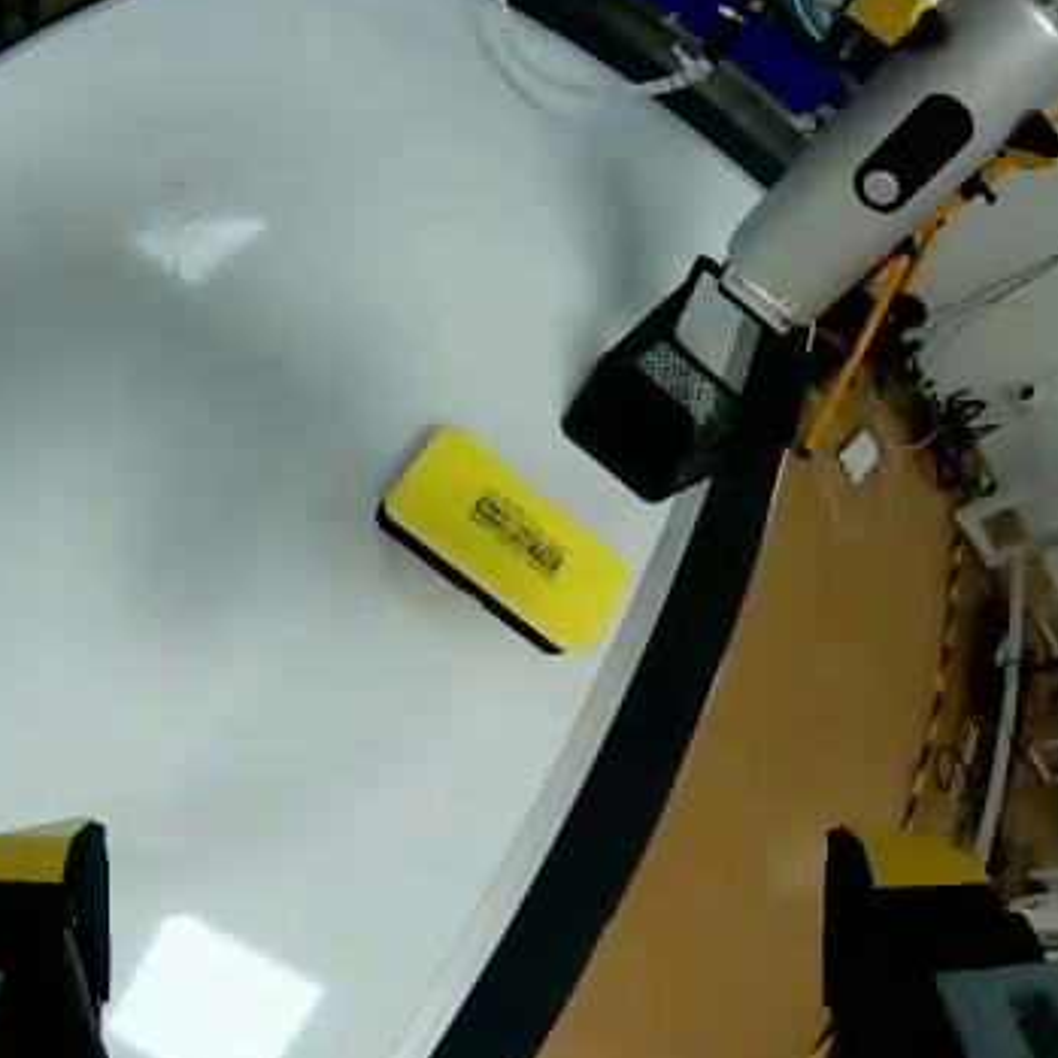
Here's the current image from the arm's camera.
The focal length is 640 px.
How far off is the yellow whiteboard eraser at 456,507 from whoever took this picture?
10.6 in from the camera.
